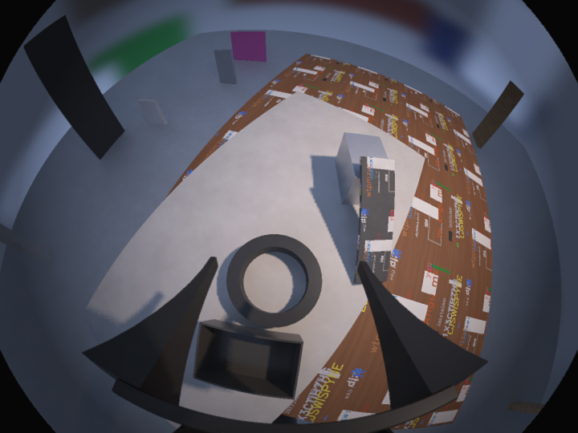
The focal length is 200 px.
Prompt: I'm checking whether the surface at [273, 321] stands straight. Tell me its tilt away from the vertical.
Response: 90°.

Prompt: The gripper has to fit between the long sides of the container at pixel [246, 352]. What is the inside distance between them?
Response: 6.1 cm.

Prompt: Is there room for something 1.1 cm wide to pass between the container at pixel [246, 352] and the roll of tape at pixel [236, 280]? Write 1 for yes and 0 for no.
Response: 0

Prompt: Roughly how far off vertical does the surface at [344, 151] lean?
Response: 1°.

